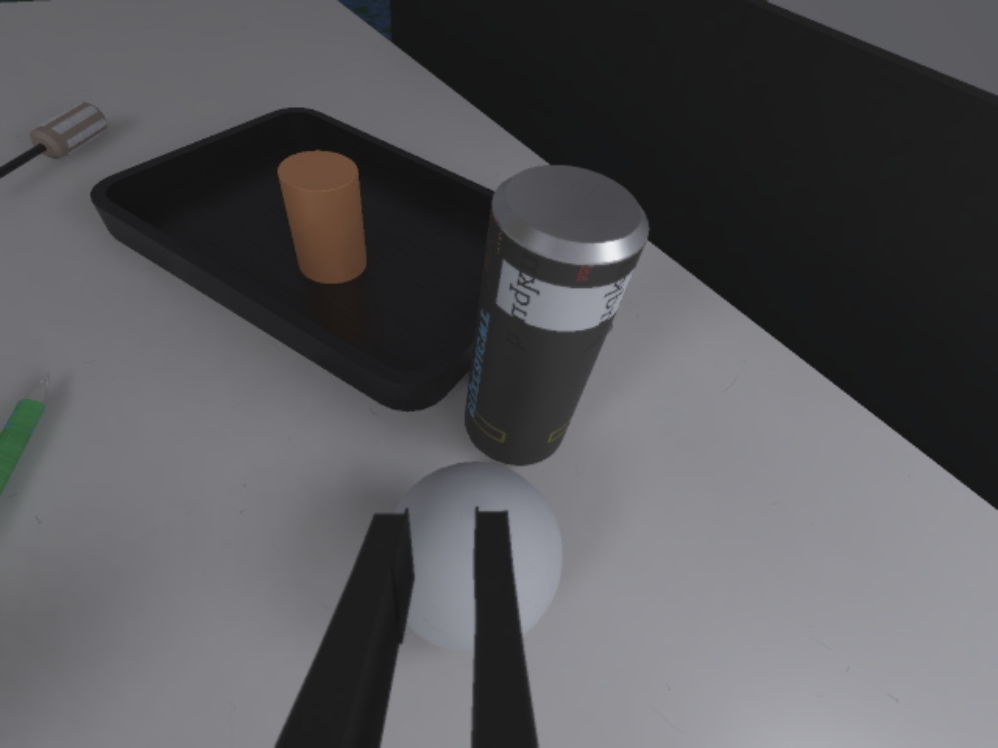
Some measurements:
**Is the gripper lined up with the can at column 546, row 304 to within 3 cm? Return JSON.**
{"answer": false}

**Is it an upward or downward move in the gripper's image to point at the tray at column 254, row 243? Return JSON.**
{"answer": "up"}

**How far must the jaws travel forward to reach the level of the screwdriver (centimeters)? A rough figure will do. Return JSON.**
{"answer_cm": 32}

